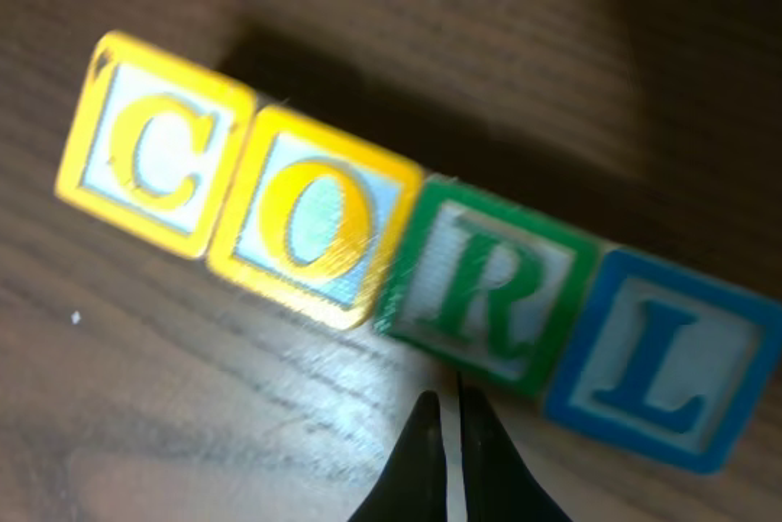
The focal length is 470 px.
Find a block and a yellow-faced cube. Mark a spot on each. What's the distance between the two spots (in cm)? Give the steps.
Block: pixel (162, 115), depth: about 7.9 cm
Yellow-faced cube: pixel (323, 193), depth: about 7.8 cm
Offset across the image: about 3.1 cm
Depth offset = 7.9 - 7.8 = 0.1 cm
Distance = sqrt(offset across the image^2 + depth offset^2) = sqrt(3.1^2 + 0.1^2) = 3.1 cm
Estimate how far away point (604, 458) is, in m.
0.108
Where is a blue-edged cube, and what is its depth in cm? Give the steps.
Position in the image: (671, 357)
Edges: (576, 328), (758, 398)
Size in the image = sqrt((758 - 576)^2 + (398 - 328)^2) = 195 px
Actual size: about 3.1 cm
Distance from the camera = focal length * actual size / size in the image = 470 * 3.1 / 195 = 7.5 cm
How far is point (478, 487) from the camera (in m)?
0.062
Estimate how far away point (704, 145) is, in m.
0.098
